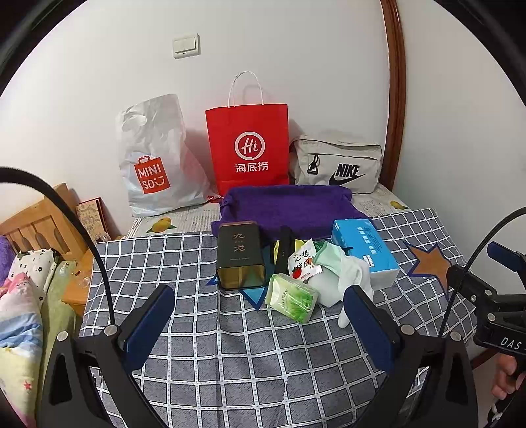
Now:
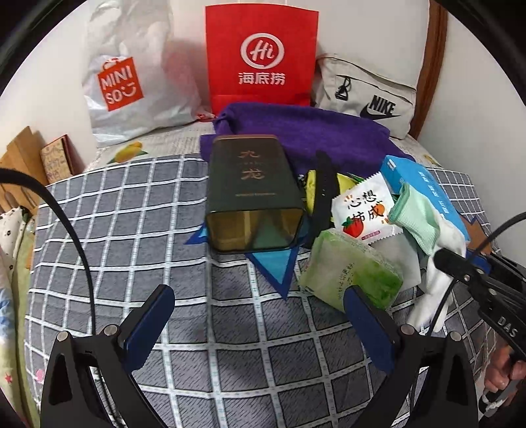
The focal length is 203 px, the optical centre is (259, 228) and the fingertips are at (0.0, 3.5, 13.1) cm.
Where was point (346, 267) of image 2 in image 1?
[284, 292]
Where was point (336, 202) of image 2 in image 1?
[290, 258]
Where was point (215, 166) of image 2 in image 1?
[220, 243]
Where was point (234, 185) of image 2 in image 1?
[230, 254]
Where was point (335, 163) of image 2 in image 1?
[295, 232]
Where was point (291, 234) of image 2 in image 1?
[263, 279]
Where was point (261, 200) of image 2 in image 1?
[243, 262]
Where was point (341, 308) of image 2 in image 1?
[288, 315]
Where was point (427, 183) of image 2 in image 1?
[362, 234]
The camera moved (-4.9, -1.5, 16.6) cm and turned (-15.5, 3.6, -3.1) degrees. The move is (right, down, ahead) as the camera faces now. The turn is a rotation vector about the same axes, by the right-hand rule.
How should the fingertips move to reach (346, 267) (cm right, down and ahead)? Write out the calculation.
Match in image 1: (284, 292)
Lens distortion: small
With the camera's turn undone = (284, 292) rotated by (15.5, -3.6, 3.1) degrees = (268, 236)
Disparity in x = 268 - 346 = -78 px
Pixels from centre = 268 - 259 = 9 px
Depth = (focal length * move right - pixels from centre * move ahead) / disparity = (203 * (-4.9) - 9 * 16.6) / (-78) = (-994.7 - 149.4) / (-78) = -1144.1 / (-78) = 14.7 cm
Right of the camera ~ 6.8 cm
Down from the camera ~ 3.1 cm
From the fingertips = (right, down, depth) - fingertips = (6.8, 3.1, 14.7) - (0.0, 3.5, 13.1) = (6.8, -0.4, 1.6) cm
Is that point where the fingertips would close? no
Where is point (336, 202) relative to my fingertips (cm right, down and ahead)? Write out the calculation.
Match in image 1: (290, 258)
Lens distortion: too large to triangulate
Estimated depth ~ 20.1 cm
Right of the camera ~ 8.1 cm
Down from the camera ~ -2.8 cm
From the fingertips = (right, down, depth) - fingertips = (8.1, -2.8, 20.1) - (0.0, 3.5, 13.1) = (8.1, -6.3, 7.0) cm
Is that point where the fingertips would close? no
